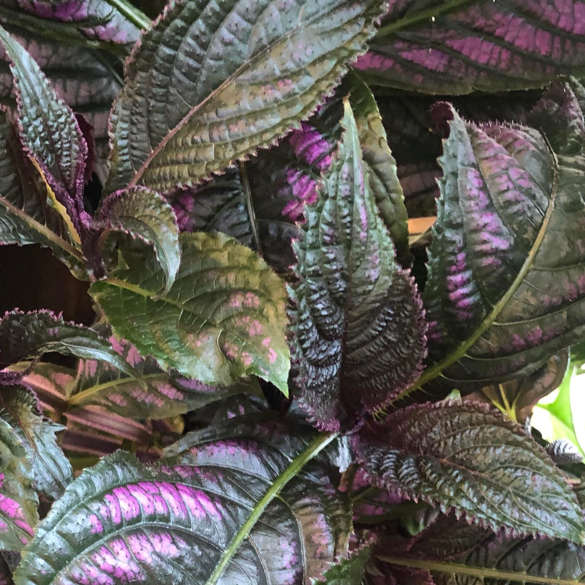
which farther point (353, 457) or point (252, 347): point (353, 457)
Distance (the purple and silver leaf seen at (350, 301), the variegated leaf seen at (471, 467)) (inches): 3.3
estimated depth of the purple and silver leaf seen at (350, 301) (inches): 14.2
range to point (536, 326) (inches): 15.1
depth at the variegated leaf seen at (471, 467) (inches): 14.3
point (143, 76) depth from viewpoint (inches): 14.3
